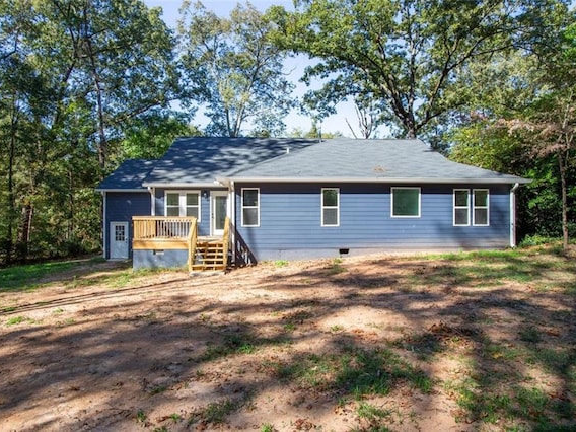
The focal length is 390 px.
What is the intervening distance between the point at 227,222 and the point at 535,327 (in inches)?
346

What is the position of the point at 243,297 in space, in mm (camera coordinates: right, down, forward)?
(-887, 1635, 7819)

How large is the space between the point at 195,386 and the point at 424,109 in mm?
24286

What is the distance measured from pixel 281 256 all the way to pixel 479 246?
6.83 m

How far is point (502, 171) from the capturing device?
16475 millimetres

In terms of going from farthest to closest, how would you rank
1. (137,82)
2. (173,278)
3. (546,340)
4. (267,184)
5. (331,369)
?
(137,82)
(267,184)
(173,278)
(546,340)
(331,369)

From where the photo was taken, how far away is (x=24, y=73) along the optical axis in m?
17.7

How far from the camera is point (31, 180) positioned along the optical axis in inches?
795

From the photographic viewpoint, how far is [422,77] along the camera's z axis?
24101 mm

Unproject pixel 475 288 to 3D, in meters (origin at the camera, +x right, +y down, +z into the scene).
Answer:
(3.67, 1.43, 7.80)

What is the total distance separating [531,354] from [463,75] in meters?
29.7

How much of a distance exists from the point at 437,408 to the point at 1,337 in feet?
20.1

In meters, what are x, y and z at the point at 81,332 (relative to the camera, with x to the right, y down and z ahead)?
(-3.12, 1.76, 5.84)

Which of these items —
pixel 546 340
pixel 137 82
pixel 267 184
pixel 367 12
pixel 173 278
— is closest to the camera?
pixel 546 340

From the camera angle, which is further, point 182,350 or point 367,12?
point 367,12

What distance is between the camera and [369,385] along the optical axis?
3.95m

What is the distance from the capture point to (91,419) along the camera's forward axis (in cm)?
345

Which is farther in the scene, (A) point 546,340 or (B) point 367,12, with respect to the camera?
(B) point 367,12

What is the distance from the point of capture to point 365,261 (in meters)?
11.9

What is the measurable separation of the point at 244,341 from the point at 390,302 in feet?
9.54

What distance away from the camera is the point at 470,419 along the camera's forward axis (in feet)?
11.2

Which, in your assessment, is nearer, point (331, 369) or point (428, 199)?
point (331, 369)

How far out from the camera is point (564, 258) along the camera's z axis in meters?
11.0
